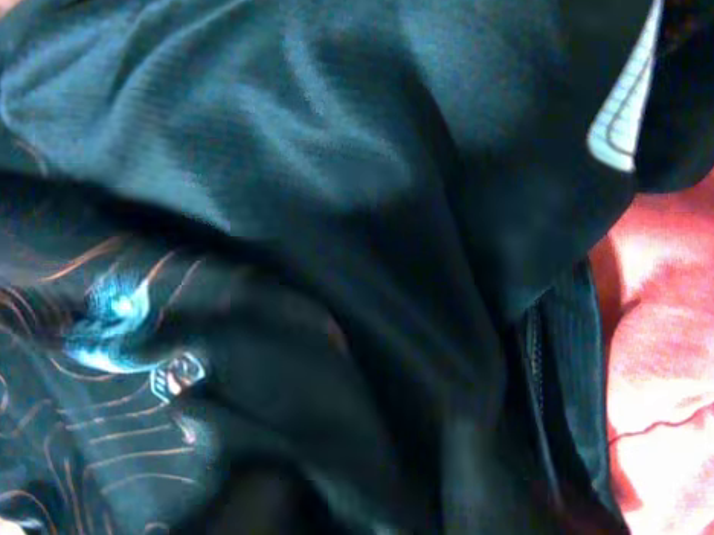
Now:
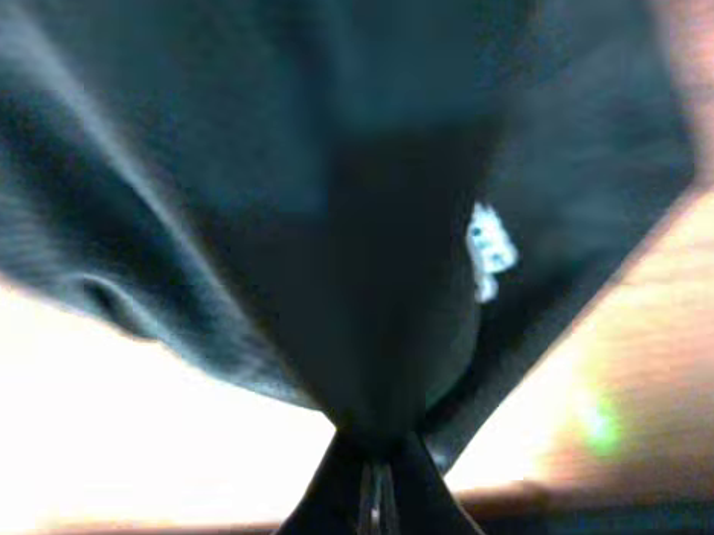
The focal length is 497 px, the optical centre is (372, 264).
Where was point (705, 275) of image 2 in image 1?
out of view
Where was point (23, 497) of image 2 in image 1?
out of view
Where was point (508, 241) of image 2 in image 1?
out of view
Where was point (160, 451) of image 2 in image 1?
out of view
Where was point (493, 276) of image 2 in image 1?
out of view
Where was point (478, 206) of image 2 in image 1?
out of view
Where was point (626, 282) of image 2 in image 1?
out of view
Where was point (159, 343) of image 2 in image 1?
out of view
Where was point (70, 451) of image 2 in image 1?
out of view
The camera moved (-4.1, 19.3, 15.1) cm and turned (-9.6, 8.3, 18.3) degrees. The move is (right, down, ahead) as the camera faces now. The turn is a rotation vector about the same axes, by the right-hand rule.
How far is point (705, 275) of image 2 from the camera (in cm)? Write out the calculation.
In image 1: out of view, so can't triangulate
Depth: about 14.1 cm
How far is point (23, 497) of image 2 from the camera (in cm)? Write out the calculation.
In image 1: out of view, so can't triangulate
Depth: about 22.0 cm
